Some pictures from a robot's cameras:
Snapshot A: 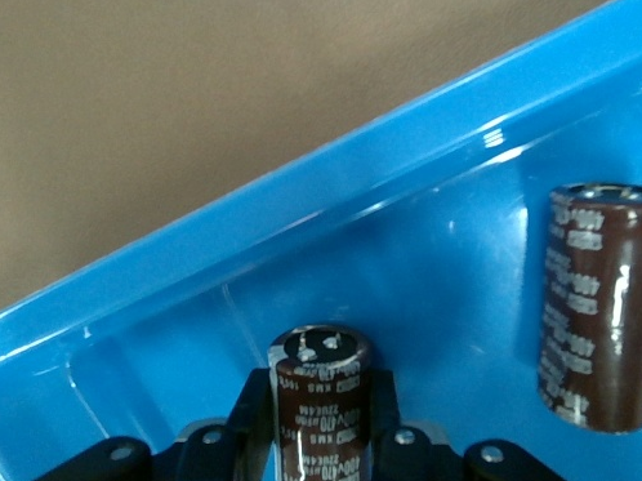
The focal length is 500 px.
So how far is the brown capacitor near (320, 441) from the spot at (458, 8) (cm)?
Roughly 12.5 cm.
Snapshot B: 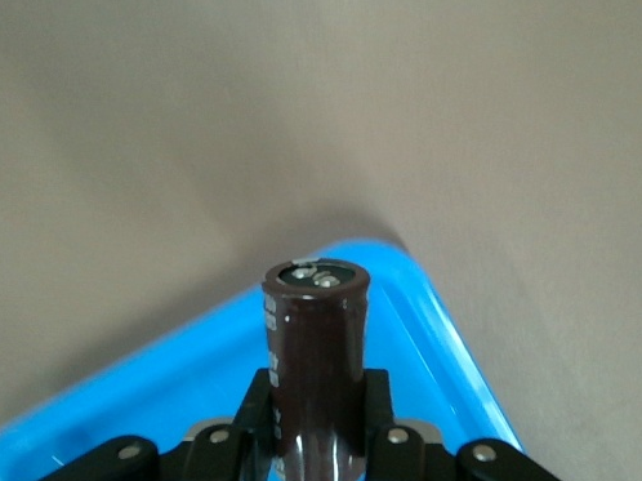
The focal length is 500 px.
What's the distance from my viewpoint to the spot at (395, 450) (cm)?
The depth is 11.3 cm.
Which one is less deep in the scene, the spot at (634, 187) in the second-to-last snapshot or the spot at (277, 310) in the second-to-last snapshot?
It's the spot at (634, 187) in the second-to-last snapshot.
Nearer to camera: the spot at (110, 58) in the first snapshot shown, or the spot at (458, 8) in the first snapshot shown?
Going with the spot at (458, 8) in the first snapshot shown.
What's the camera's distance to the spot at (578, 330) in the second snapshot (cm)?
Roughly 26.5 cm.
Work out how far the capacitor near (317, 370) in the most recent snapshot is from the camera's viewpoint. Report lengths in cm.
Estimated at 12.7 cm.
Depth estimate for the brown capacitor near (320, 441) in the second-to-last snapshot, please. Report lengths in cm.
I'd say 14.0 cm.
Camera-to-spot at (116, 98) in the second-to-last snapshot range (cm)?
Approximately 15.7 cm.
